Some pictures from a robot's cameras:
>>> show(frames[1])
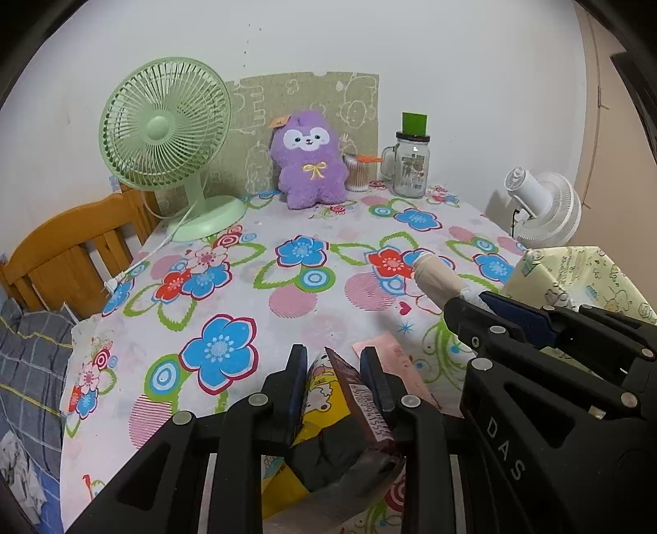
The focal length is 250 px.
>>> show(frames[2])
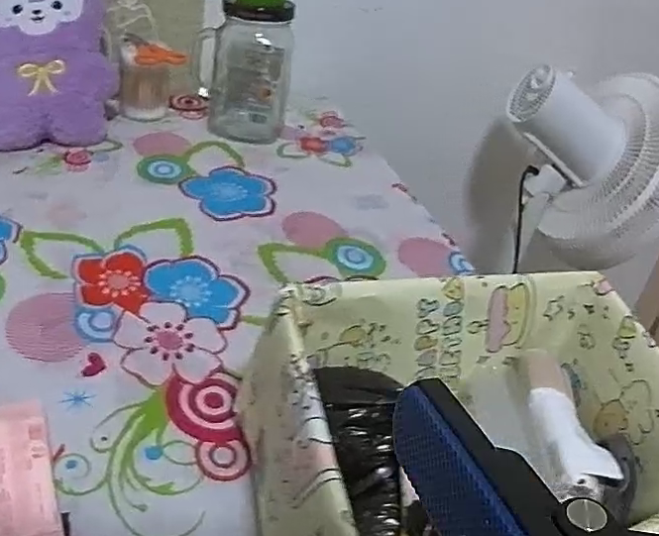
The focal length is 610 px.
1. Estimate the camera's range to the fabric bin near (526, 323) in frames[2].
32.2 centimeters
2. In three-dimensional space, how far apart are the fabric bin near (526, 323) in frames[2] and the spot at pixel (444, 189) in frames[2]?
63.7 centimeters
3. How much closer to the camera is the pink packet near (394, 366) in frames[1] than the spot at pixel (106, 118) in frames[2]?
40.2 centimeters
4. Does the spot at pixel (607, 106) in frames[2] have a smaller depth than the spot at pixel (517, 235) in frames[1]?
no
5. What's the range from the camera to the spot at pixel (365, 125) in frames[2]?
81.5 centimeters
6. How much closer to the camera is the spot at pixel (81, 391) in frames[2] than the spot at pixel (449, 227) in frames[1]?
8.5 centimeters
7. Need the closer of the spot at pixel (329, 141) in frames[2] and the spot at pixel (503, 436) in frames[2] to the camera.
the spot at pixel (503, 436) in frames[2]
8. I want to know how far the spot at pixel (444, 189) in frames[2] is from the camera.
93.7 centimeters
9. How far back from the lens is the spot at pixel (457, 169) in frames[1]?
62.3 centimeters
